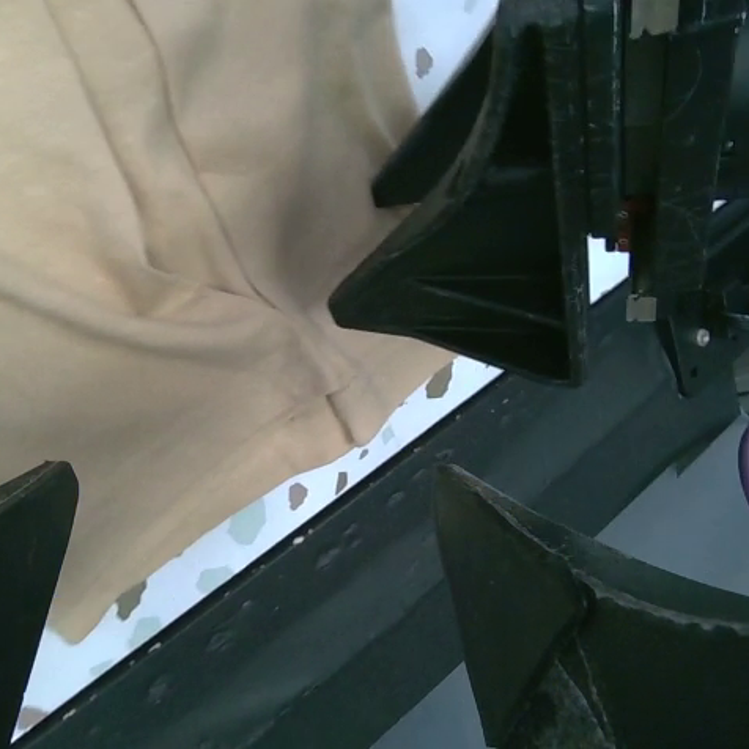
The remaining forward travel before the fingers are even with the tan cloth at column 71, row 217 is 3.2 in.
The side-to-side move that centers the gripper on the tan cloth is 2.2 in left.
